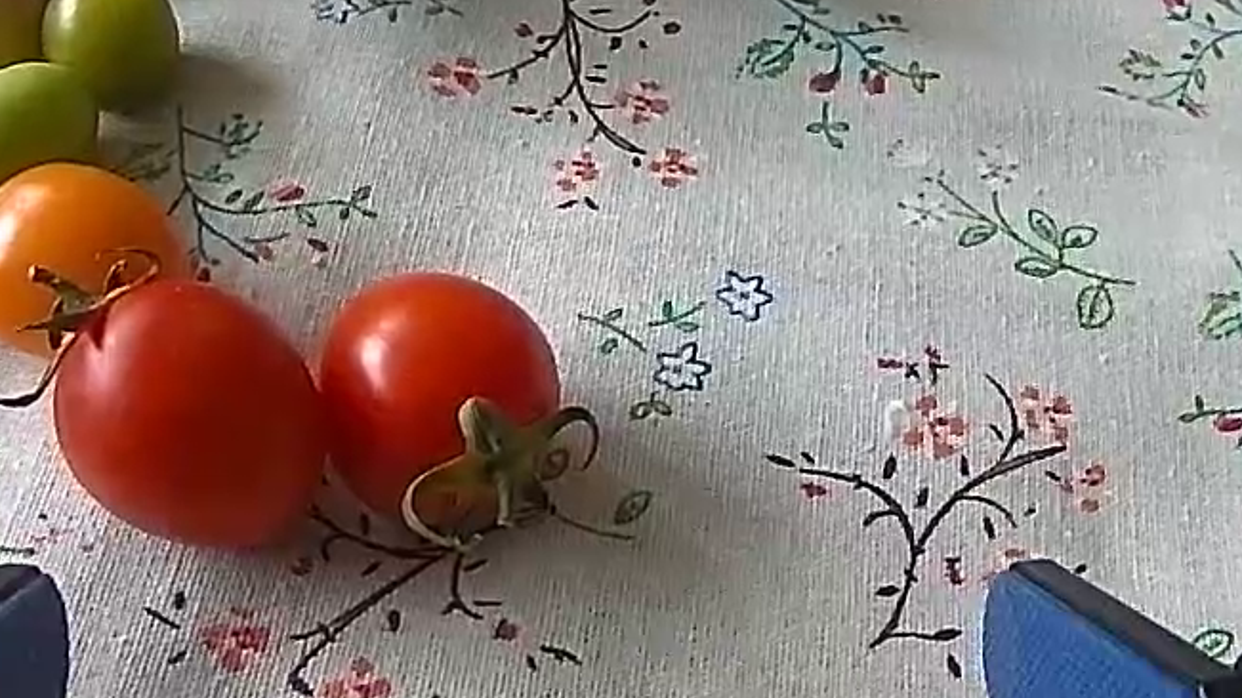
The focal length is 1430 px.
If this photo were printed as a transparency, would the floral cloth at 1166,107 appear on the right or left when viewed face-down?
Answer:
Left.
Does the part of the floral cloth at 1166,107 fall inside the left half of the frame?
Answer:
No.
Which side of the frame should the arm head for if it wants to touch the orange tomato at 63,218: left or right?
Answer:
Left.
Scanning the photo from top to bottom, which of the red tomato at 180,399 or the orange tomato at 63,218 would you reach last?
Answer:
The red tomato.
